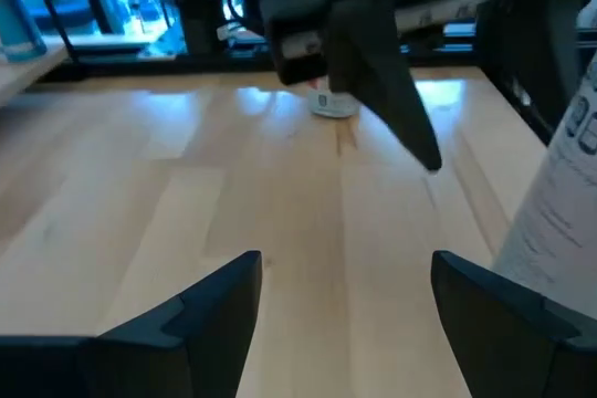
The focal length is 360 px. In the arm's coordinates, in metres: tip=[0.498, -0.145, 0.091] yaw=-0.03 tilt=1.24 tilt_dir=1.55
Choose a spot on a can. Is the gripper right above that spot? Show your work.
Can: at (596, 166)
Going straight down, the gripper lands at: (336, 396)
Gap right in the picture ≈ 0.066 m
Gap up in the picture ≈ 0.005 m
Picture right, in the arm's axes = (cos(yaw), sin(yaw)) = (cos(-0.03), sin(-0.03)) = (1.000, -0.030)
Picture up, in the arm's axes = (-sin(yaw), cos(yaw)) = (0.030, 1.000)
Move = gap right · picture right + gap up · picture up = 0.066 · (1.000, -0.030) + 0.005 · (0.030, 1.000) = (0.066, 0.003) m
Goal = tip + move = (0.498, -0.145) + (0.066, 0.003) = (0.564, -0.142) m
Distance to move = √(0.066² + 0.003²) = 0.066 m
Lined up (within 0.02 m)? 0.066 ≥ 0.02, so no
